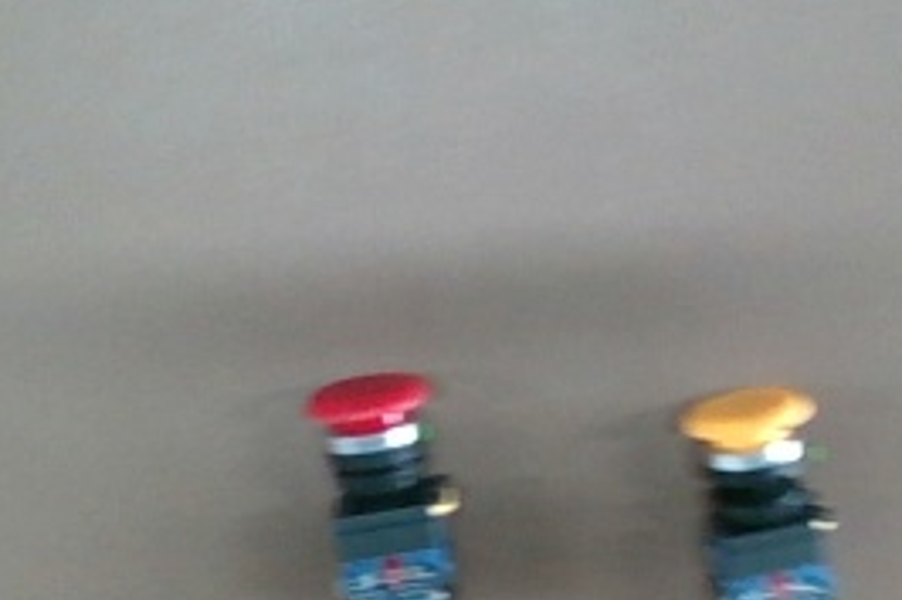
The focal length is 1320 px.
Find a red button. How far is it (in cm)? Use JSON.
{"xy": [357, 405], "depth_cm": 41.5}
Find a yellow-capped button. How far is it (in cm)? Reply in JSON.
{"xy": [751, 418], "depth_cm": 42.0}
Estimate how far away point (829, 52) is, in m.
0.421
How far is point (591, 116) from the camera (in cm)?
42.2
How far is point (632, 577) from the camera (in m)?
0.454
